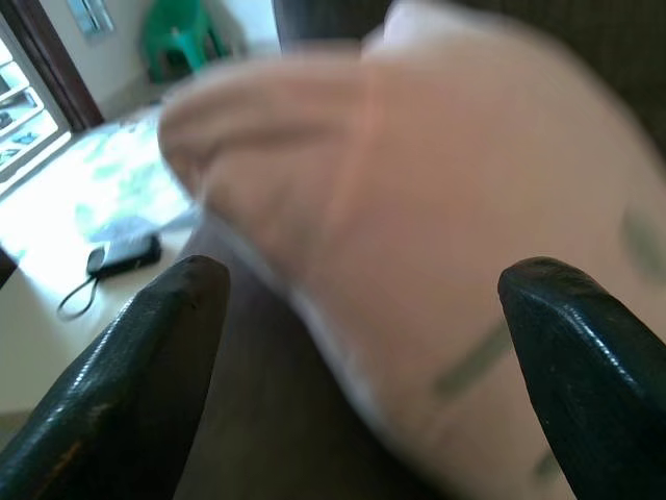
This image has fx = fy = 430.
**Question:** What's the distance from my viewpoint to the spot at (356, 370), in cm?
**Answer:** 19.0 cm.

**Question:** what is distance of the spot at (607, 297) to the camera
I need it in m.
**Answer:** 0.073 m.

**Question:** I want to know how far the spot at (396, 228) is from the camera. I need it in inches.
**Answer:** 6.9 in.

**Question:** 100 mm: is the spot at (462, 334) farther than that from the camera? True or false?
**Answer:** True.

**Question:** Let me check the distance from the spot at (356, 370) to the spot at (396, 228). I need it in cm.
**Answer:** 6.7 cm.

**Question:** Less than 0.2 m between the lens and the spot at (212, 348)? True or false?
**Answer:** True.

